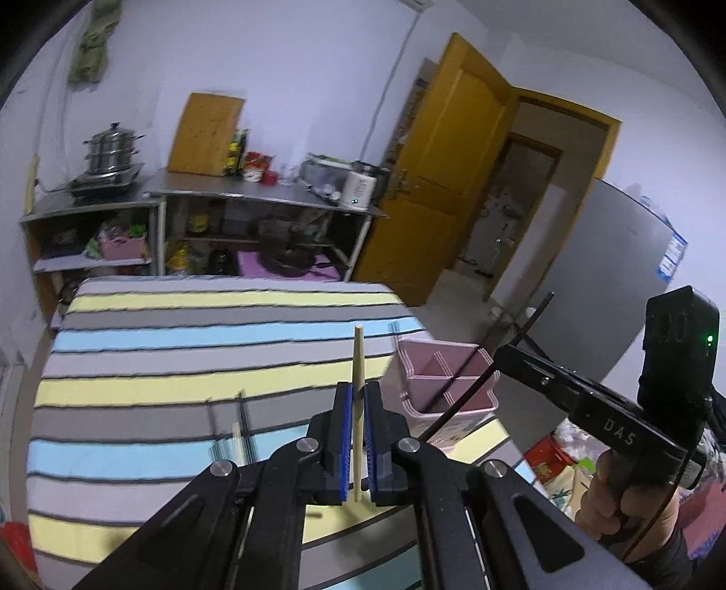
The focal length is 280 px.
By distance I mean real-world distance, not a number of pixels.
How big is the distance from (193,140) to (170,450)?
1426 millimetres

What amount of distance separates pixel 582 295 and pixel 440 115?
1.197m

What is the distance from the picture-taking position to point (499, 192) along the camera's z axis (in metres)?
3.178

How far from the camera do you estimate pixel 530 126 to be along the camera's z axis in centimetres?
215.1

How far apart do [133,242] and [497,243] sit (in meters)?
4.194

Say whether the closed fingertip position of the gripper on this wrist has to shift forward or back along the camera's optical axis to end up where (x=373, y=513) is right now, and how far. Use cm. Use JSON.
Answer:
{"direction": "forward", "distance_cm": 14.3}

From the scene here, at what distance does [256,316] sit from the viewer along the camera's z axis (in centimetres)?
48.7

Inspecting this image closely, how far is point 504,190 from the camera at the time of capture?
3193mm

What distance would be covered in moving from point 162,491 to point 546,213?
127.67 inches

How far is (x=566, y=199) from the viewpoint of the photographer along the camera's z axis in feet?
6.704

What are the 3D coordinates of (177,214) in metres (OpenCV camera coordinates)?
(-0.914, -0.517, 1.114)

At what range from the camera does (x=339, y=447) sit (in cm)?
7.9

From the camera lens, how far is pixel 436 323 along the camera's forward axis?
86.50 inches

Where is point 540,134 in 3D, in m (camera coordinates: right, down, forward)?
(1.981, -2.009, 2.088)

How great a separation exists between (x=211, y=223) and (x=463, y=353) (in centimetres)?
141.3

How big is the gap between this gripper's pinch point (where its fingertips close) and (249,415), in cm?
26.2

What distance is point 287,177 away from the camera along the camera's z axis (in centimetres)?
136.9

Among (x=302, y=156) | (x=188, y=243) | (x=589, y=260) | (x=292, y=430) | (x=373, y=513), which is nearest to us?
(x=373, y=513)

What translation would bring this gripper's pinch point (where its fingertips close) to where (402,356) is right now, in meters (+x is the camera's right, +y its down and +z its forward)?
(0.050, 0.010, 0.190)

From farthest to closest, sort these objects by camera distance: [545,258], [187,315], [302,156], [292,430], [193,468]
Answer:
[545,258], [302,156], [187,315], [292,430], [193,468]

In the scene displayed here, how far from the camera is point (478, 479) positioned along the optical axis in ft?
0.208

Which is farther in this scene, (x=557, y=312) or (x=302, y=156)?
(x=302, y=156)

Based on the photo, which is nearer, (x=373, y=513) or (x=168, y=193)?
(x=373, y=513)

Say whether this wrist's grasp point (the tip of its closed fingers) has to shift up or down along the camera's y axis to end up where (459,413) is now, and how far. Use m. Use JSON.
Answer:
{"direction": "down", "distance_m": 0.081}

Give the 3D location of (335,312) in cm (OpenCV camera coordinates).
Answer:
(-5.2, -0.9, 58.2)

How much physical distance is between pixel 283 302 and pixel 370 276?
128.6 centimetres

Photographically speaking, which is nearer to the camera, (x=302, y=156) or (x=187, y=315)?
(x=187, y=315)
